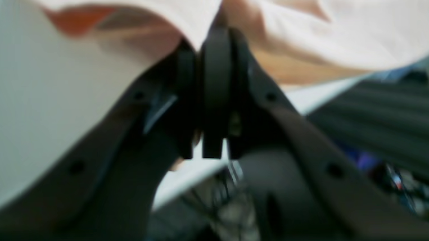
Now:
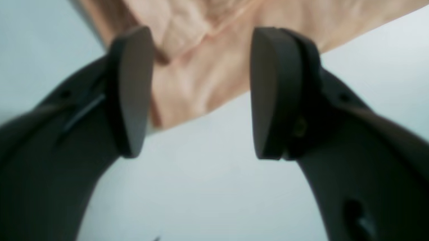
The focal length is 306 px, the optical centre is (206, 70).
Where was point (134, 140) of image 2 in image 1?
on the gripper
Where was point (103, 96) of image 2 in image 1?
on the gripper
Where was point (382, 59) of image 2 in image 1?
out of view
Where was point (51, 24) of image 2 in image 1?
out of view
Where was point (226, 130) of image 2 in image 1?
out of view
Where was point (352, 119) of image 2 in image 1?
on the gripper
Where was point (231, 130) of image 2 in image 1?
out of view
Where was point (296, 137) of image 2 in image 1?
on the gripper
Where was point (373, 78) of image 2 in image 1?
out of view
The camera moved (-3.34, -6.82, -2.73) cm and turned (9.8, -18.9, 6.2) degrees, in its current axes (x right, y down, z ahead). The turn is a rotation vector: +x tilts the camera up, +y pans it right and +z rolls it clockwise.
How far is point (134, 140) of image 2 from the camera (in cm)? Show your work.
Match in image 1: it moves with the camera, so can't triangulate
Estimated depth ≈ 9.8 cm
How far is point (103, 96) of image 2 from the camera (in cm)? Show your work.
Match in image 1: it moves with the camera, so can't triangulate
Estimated depth ≈ 8.5 cm
